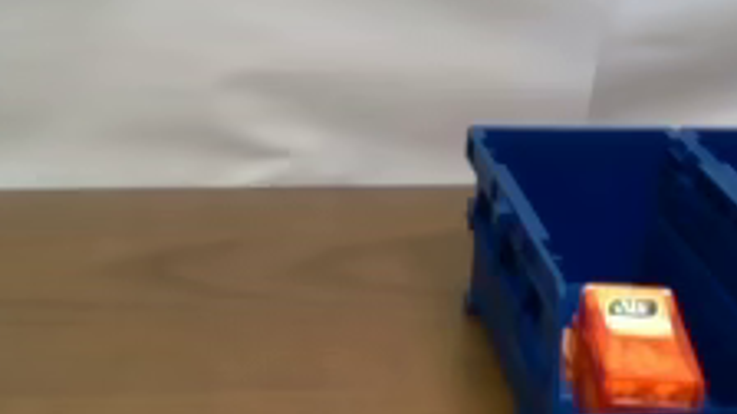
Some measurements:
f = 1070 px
Looking through the camera, the orange box is about 38.8 cm away.
Width-wise, the orange box comes in at 4.4 cm.
